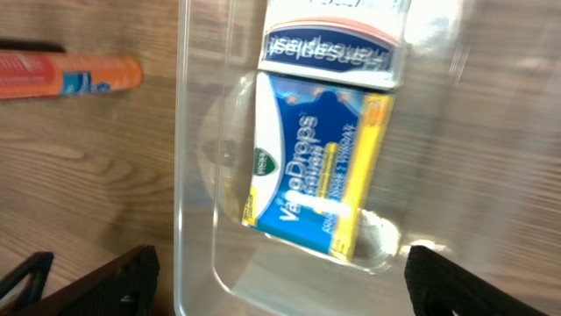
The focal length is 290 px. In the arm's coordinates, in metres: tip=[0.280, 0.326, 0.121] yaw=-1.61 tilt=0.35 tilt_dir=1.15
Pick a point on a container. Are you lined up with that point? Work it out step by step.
Container: pixel (457, 172)
Where the gripper would land: (324, 173)
Offset right in the picture ≈ 0.082 m
Offset up in the picture ≈ -0.003 m
Picture right, in the arm's axes = (cos(yaw), sin(yaw)) = (cos(-1.61), sin(-1.61)) = (-0.039, -0.999)
Picture up, in the arm's axes = (-sin(yaw), cos(yaw)) = (0.999, -0.039)
Move = offset right · picture right + offset up · picture up = 0.082 · (-0.039, -0.999) + (-0.003) · (0.999, -0.039) = (-0.006, -0.082) m
New position = tip + move = (0.280, 0.326) + (-0.006, -0.082) = (0.274, 0.244) m
Length of the move = √((-0.006)² + (-0.082)²) = 0.082 m
Lined up (within 0.02 m)? 0.082 ≥ 0.02, so no
